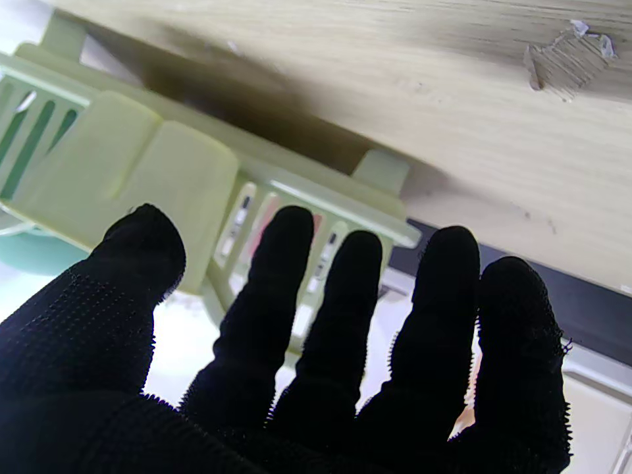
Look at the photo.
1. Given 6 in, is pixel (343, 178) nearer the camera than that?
No.
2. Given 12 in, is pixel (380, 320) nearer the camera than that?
No.
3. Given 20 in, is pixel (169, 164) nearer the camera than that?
Yes.
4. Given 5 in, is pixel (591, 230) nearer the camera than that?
No.
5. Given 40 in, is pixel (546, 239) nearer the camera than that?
Yes.
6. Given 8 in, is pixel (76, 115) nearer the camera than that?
No.
